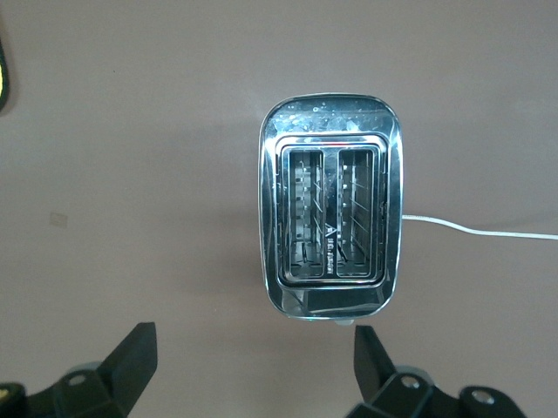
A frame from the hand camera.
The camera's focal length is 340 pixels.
How far away from the viewer does the toaster sit?
Approximately 36.5 cm.

